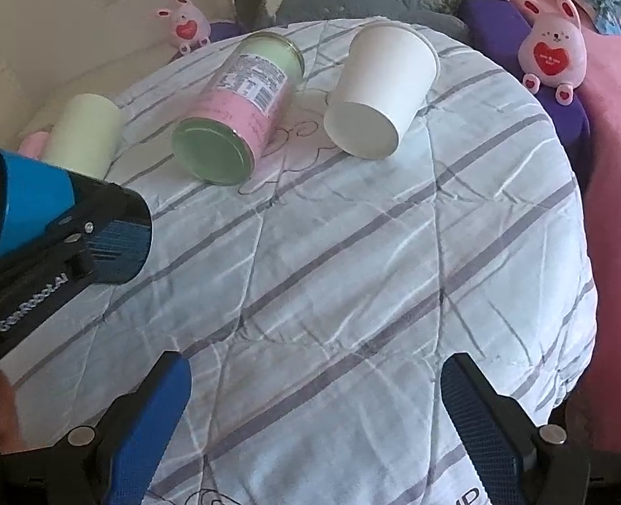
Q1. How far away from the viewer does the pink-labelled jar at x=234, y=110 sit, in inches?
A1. about 9.7in

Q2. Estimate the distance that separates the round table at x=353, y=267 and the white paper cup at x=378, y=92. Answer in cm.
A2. about 11.1cm

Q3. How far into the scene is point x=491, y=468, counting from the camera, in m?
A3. about 0.076m

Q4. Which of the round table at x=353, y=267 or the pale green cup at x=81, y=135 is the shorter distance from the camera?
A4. the round table

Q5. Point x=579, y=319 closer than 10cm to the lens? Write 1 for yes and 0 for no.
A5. 0

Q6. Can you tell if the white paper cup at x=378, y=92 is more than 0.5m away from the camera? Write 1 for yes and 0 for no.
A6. 0

